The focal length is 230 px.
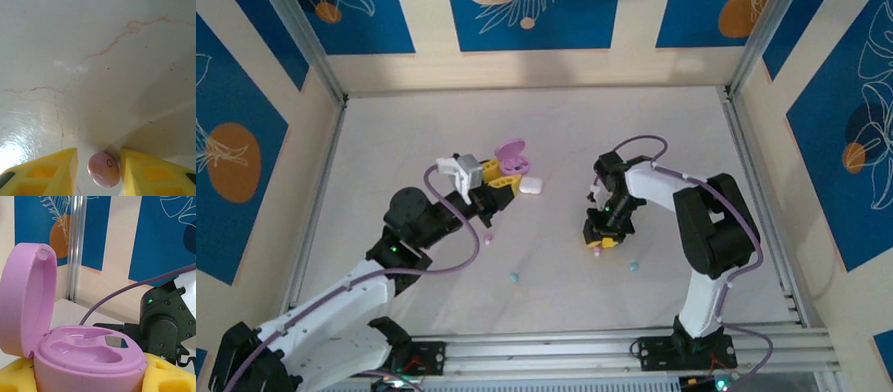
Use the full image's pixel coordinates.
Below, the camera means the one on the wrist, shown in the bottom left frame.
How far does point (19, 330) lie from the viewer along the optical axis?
7.4 centimetres

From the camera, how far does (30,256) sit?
0.246ft

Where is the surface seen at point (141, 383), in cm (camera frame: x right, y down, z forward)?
(1.4, 2.9, 7.6)

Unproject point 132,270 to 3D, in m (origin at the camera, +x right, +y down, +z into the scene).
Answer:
(0.118, -0.082, 0.810)

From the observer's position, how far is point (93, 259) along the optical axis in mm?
887

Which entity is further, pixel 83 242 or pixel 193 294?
pixel 83 242

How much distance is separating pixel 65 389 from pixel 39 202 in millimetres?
729

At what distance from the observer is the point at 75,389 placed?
7.0cm

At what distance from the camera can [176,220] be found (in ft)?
2.253

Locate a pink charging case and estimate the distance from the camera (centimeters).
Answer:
(90, 370), 7.0 centimeters

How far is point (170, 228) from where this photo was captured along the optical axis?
703 mm

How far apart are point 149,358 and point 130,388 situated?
1.8 centimetres

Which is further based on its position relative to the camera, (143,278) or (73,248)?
(73,248)

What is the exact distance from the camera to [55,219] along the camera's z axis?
788 millimetres

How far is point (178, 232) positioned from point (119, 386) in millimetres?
699

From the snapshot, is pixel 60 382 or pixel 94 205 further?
pixel 94 205

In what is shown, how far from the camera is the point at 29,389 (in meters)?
0.068

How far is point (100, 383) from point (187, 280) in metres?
0.242
